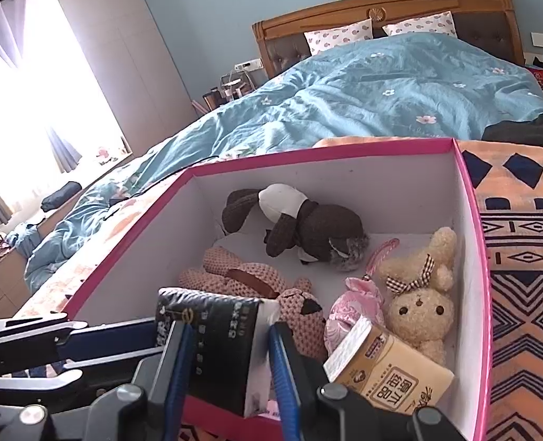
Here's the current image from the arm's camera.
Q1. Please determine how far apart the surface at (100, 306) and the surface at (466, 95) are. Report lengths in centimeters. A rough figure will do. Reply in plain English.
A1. The straight-line distance between the surface at (100, 306) and the surface at (466, 95) is 113 cm.

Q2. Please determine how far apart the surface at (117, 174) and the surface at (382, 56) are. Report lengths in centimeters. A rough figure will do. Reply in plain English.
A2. The straight-line distance between the surface at (117, 174) and the surface at (382, 56) is 129 cm.

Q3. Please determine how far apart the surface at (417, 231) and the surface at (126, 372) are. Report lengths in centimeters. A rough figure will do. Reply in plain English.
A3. The straight-line distance between the surface at (417, 231) and the surface at (126, 372) is 29 cm.

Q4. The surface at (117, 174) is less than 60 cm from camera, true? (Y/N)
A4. N

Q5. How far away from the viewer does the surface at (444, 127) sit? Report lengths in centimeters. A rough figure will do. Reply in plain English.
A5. The camera is separated from the surface at (444, 127) by 79 cm.

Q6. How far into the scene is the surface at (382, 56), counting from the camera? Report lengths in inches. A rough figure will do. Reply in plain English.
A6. The surface at (382, 56) has a depth from the camera of 52 in.

